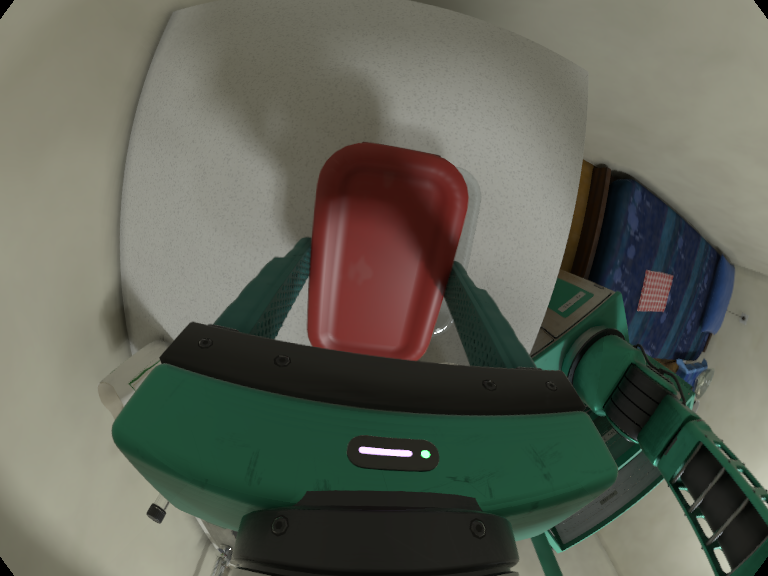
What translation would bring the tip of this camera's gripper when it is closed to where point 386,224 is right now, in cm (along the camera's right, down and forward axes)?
(0.4, -2.3, -2.8)

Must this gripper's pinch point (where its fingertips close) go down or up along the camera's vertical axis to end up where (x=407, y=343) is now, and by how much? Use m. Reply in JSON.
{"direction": "down", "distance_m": 0.063}

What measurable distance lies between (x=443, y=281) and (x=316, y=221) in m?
0.095

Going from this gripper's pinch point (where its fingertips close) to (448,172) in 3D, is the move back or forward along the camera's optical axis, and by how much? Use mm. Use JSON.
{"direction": "back", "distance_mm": 46}

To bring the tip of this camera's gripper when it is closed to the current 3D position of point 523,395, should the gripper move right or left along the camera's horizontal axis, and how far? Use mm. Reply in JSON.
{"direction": "right", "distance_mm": 44}

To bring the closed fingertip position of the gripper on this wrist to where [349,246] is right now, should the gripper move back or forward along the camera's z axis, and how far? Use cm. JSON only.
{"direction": "back", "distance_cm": 2.1}

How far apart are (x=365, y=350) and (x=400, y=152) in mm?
151

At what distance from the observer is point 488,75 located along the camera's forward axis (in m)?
0.249

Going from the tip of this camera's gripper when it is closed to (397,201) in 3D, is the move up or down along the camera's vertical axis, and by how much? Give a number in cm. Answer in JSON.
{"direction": "up", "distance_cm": 3.7}

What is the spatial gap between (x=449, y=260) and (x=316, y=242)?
0.294ft

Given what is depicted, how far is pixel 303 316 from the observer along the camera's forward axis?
0.325 meters

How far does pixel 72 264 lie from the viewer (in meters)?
0.199

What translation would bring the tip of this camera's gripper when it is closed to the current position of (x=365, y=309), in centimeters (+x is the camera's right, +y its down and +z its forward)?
(-1.1, 3.4, 0.1)

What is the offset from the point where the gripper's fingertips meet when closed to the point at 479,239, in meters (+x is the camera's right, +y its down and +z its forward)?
(0.111, -0.037, 0.098)

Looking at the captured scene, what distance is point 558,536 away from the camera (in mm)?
533

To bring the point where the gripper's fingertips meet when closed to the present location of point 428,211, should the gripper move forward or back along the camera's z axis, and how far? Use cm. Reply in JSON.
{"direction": "back", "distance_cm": 3.1}

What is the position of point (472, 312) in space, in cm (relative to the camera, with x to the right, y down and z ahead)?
(4.7, 1.3, 14.4)

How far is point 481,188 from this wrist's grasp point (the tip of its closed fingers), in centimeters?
16.6

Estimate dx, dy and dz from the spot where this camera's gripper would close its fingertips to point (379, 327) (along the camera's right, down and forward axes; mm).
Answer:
(-1, 48, 8)

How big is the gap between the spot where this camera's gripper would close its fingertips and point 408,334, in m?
0.060
